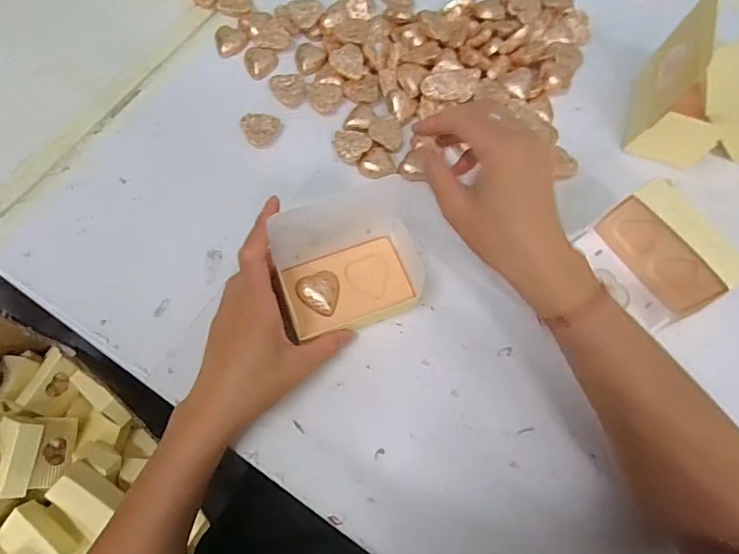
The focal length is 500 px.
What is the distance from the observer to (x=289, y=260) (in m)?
0.367

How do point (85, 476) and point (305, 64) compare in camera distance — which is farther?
point (85, 476)

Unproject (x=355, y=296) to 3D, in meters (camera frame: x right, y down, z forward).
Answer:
(-0.012, 0.015, 0.378)

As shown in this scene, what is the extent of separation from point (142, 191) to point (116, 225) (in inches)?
1.50

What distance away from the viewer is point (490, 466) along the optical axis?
372 millimetres

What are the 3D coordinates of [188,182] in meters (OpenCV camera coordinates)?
(-0.160, -0.083, 0.426)

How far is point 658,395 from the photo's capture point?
316mm

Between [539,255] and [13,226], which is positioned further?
[13,226]

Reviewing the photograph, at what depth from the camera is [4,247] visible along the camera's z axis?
1.248 ft

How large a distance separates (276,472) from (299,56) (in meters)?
0.385

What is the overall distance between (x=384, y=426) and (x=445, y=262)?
0.148 meters

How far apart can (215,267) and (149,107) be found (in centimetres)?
17.7

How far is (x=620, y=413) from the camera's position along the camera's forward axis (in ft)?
1.084

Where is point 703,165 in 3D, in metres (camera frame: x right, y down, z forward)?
(0.303, -0.102, 0.500)

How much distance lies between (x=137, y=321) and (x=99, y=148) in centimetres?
17.0

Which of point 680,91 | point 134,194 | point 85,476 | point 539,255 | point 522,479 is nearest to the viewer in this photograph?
point 539,255

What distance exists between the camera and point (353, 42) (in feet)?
1.571

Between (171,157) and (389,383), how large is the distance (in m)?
0.275

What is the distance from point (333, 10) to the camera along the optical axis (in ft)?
1.628

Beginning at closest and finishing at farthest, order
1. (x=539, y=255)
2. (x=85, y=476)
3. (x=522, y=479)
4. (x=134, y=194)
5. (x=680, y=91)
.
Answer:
1. (x=539, y=255)
2. (x=522, y=479)
3. (x=134, y=194)
4. (x=680, y=91)
5. (x=85, y=476)

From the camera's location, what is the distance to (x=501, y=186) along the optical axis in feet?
1.043

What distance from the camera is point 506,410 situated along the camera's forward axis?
1.278 feet

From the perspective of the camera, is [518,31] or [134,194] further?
[518,31]
